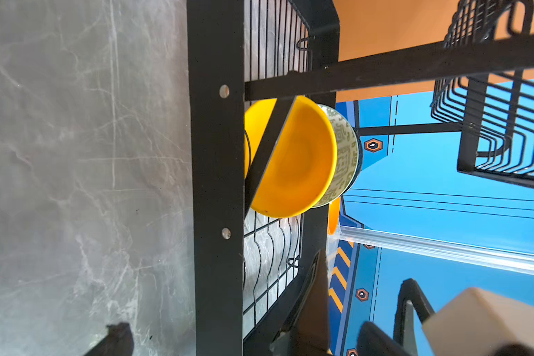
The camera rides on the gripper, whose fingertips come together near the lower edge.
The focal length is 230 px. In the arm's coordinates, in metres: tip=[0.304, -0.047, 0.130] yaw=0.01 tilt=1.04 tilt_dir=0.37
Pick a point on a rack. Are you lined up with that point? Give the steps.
Rack: at (224, 33)
Where the gripper would land if lowered straight down: (93, 268)
Offset right in the picture ≈ 0.064 m
Offset up in the picture ≈ 0.145 m
Picture right, in the arm's axes = (cos(yaw), sin(yaw)) = (cos(0.01), sin(0.01)) = (1.000, 0.010)
Picture up, in the arm's axes = (-sin(yaw), cos(yaw)) = (-0.010, 1.000)
Move = offset right × picture right + offset up × picture up = 0.064 × (1.000, 0.010) + 0.145 × (-0.010, 1.000) = (0.063, 0.146) m
Goal = tip + move = (0.304, -0.047) + (0.063, 0.146) = (0.367, 0.099) m
Distance to move = √(0.063² + 0.146²) = 0.159 m
Lined up (within 0.02 m)? 0.159 ≥ 0.02, so no
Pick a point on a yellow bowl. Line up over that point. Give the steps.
Yellow bowl: at (300, 170)
Where the gripper would land if lowered straight down: (93, 268)
Offset right in the picture ≈ 0.163 m
Offset up in the picture ≈ 0.059 m
Picture right, in the arm's axes = (cos(yaw), sin(yaw)) = (cos(0.01), sin(0.01)) = (1.000, 0.010)
Picture up, in the arm's axes = (-sin(yaw), cos(yaw)) = (-0.010, 1.000)
Move = offset right × picture right + offset up × picture up = 0.163 × (1.000, 0.010) + 0.059 × (-0.010, 1.000) = (0.162, 0.061) m
Goal = tip + move = (0.304, -0.047) + (0.162, 0.061) = (0.466, 0.014) m
Distance to move = √(0.162² + 0.061²) = 0.173 m
Lined up before moving (within 0.02 m)? 0.173 ≥ 0.02, so no
